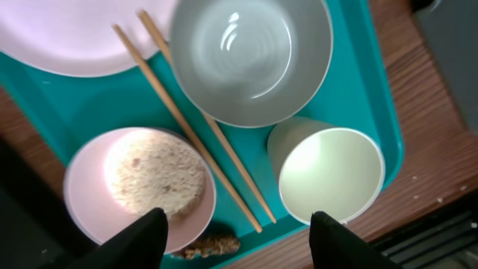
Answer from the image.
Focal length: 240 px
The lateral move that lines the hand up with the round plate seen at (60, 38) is 5.7 in left.
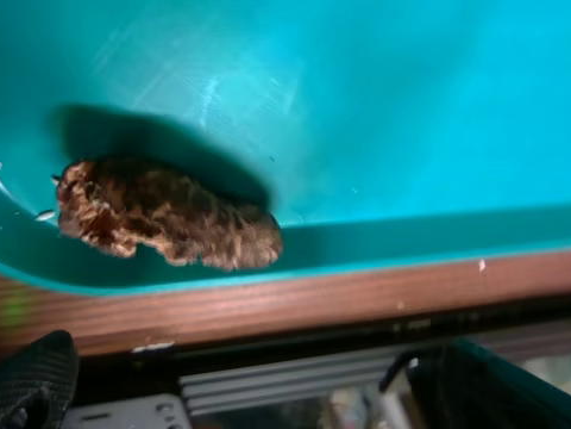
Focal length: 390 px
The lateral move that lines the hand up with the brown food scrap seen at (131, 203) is 1.3 in left.
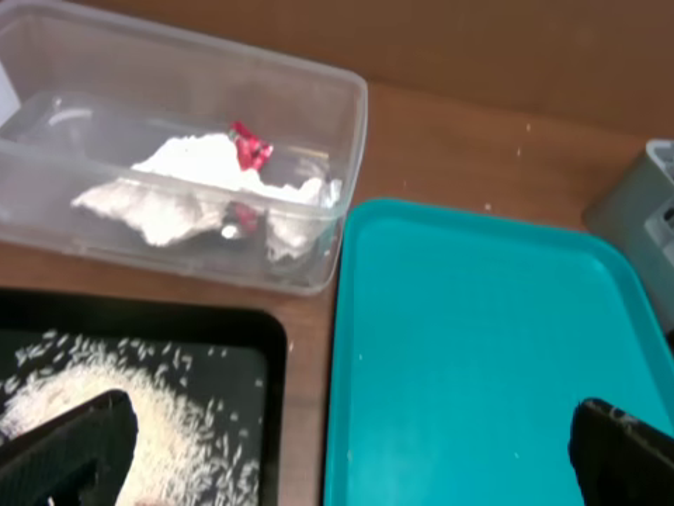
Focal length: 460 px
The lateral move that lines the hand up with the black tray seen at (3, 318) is 9.3 in left.
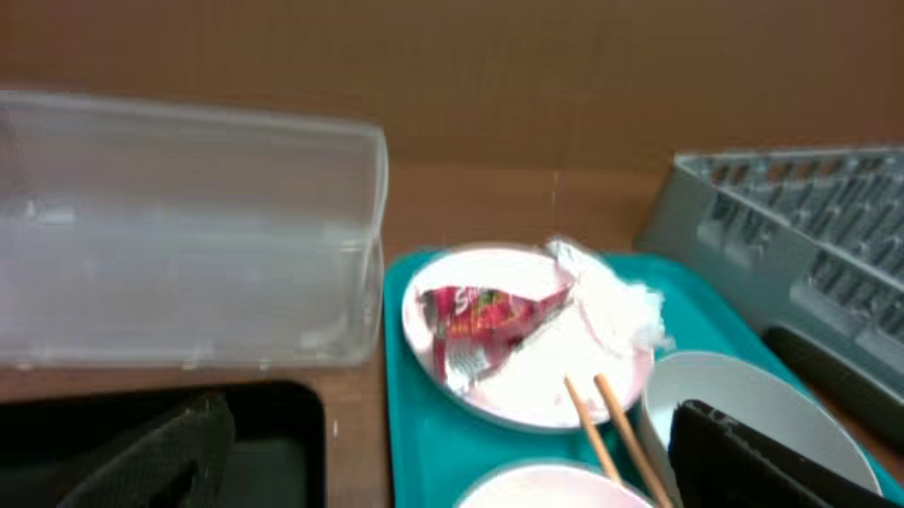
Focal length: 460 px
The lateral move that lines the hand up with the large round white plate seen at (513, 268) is 2.1 in right.
